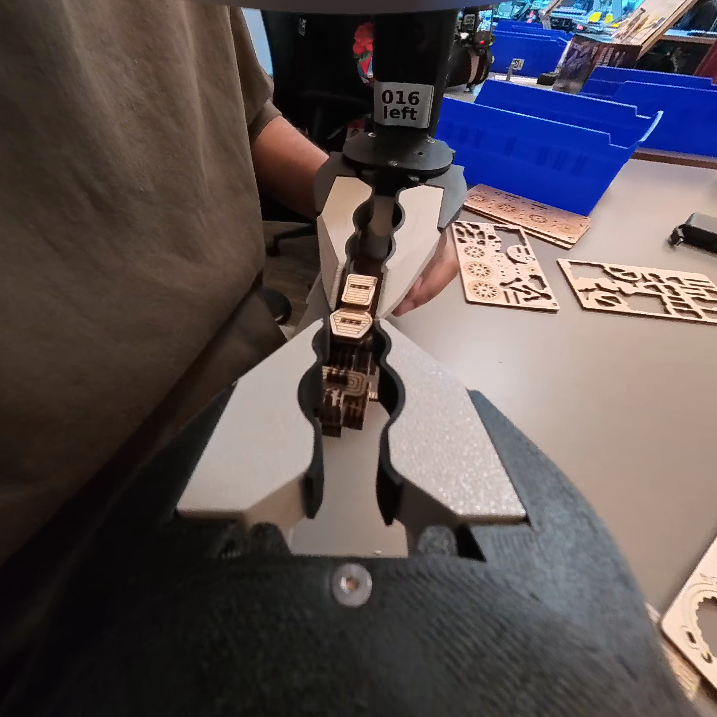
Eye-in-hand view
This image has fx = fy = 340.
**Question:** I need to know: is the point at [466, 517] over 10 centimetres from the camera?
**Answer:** No.

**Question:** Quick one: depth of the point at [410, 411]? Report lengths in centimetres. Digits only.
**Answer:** 8.7

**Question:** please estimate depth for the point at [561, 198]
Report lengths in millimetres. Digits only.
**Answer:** 471

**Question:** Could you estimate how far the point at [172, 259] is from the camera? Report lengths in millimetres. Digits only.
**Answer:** 195

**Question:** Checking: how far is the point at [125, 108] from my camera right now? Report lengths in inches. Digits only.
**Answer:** 6.4

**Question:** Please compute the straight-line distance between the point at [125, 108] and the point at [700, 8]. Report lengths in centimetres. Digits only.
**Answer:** 556.0

